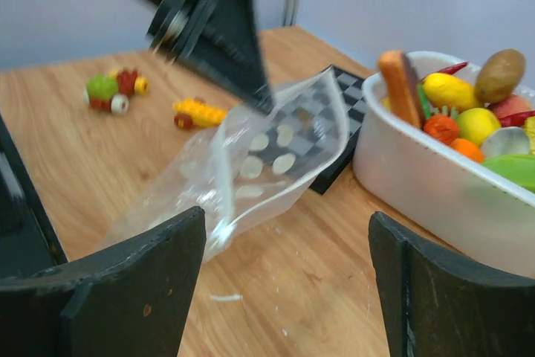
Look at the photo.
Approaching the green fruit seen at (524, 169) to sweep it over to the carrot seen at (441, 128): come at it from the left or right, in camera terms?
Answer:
Right
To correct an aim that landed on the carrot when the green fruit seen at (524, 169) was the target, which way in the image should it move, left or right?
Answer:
Right
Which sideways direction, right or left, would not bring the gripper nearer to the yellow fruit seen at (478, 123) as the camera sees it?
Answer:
Left
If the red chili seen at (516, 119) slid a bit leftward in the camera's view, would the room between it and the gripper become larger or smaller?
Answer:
Smaller
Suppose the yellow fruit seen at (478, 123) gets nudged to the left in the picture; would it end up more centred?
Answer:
Yes
